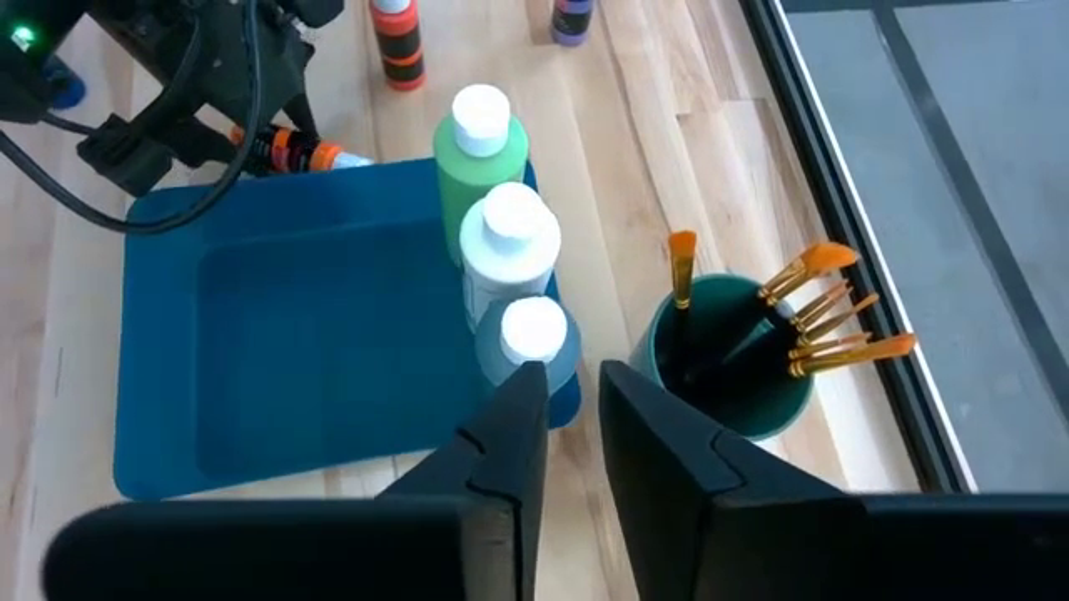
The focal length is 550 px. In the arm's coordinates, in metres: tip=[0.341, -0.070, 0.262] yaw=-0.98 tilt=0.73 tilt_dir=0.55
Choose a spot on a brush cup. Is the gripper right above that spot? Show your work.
Brush cup: at (737, 359)
Going straight down, the gripper lands at: (532, 470)
Gap right in the picture ≈ 0.113 m
Gap up in the picture ≈ 0.057 m
Picture right, in the arm's axes = (cos(yaw), sin(yaw)) = (cos(-0.98), sin(-0.98)) = (0.557, -0.830)
Picture up, in the arm's axes = (-sin(yaw), cos(yaw)) = (0.830, 0.557)
Move = gap right * picture right + gap up * picture up = 0.113 * (0.557, -0.830) + 0.057 * (0.830, 0.557) = (0.110, -0.062) m
New position = tip + move = (0.341, -0.070) + (0.110, -0.062) = (0.451, -0.132) m
Distance to move = sqrt(0.110^2 + (-0.062)^2) = 0.126 m
Lined up (within 0.02 m)? 0.126 >= 0.02, so no
